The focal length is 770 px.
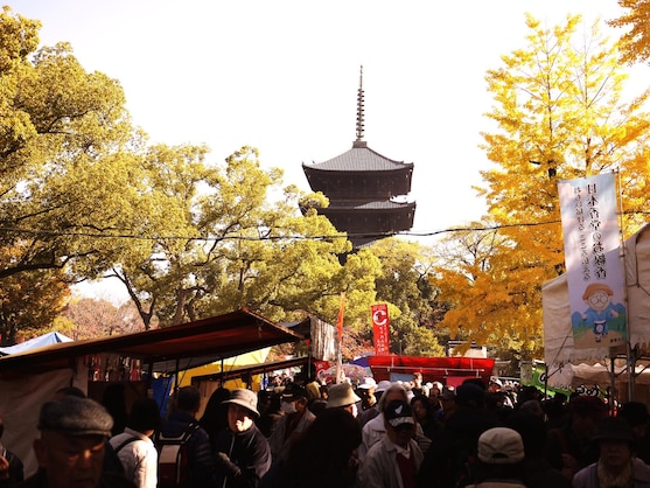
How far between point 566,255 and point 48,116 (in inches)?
490

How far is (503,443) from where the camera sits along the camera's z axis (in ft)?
10.7

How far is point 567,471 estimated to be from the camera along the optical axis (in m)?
4.72

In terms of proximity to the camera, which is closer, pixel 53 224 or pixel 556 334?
pixel 556 334

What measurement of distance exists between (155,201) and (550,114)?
10337 millimetres

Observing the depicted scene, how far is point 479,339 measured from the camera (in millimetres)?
16420

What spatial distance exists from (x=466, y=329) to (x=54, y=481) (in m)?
15.4

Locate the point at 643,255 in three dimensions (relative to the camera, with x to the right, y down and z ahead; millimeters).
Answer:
(3451, 120, 8326)

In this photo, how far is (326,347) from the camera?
12.6 meters

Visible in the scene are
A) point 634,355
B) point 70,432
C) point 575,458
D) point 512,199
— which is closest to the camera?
point 70,432

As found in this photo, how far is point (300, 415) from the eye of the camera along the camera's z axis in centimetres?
706

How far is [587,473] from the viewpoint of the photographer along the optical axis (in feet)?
13.5

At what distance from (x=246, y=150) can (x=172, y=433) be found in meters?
28.0

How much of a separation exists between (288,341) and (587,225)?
4408 mm

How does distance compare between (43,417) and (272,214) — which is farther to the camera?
(272,214)

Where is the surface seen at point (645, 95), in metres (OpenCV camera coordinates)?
(6.36, -2.95, 15.23)

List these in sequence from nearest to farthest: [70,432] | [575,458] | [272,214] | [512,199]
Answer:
[70,432] → [575,458] → [512,199] → [272,214]

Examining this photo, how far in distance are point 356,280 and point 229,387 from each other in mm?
15639

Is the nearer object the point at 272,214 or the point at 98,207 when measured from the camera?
the point at 98,207

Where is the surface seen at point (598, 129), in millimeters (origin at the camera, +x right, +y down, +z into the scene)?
(5476, -2305, 15416)

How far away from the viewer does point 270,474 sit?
10.8ft

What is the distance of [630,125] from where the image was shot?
15218mm

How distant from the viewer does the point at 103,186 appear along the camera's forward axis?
17871mm
